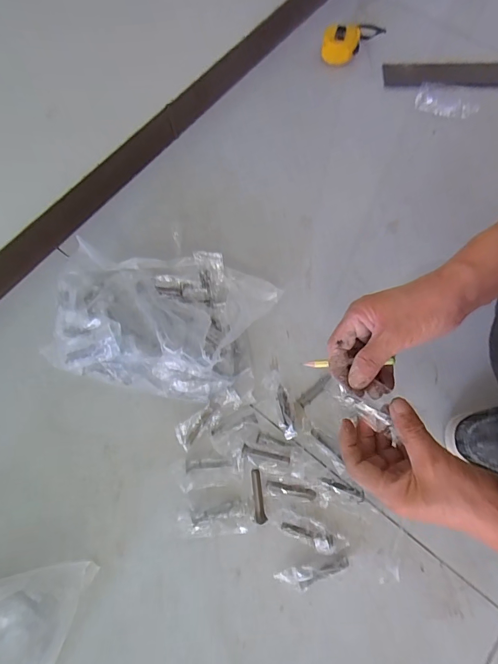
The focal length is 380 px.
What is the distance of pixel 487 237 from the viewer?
0.317 m

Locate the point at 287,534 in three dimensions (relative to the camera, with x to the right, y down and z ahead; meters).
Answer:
(0.045, 0.235, 0.443)

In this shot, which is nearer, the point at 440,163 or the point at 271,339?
the point at 271,339

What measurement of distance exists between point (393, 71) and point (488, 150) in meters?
0.234

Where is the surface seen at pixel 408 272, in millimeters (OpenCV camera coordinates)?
(239, -89, 570)

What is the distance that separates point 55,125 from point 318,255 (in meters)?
0.545

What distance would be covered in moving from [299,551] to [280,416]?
0.154 meters

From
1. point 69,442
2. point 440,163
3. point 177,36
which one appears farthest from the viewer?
point 440,163

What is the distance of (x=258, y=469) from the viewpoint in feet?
1.530

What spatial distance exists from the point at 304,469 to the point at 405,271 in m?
0.326

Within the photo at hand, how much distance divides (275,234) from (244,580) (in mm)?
472

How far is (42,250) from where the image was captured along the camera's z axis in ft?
1.960

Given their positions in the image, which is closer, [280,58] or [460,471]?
[460,471]

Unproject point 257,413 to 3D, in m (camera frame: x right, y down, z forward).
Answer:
(0.011, 0.107, 0.501)

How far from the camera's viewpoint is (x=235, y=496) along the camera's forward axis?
0.464 meters

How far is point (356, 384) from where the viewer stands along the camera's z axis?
360 mm

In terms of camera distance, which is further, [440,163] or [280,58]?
[280,58]

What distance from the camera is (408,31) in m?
0.884

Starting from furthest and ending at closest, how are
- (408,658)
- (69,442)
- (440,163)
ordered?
(440,163) → (69,442) → (408,658)

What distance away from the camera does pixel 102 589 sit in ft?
1.432

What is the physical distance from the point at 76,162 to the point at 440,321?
2.600 ft

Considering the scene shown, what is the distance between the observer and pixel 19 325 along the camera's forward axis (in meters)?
0.567

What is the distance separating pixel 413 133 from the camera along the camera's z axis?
66.4cm
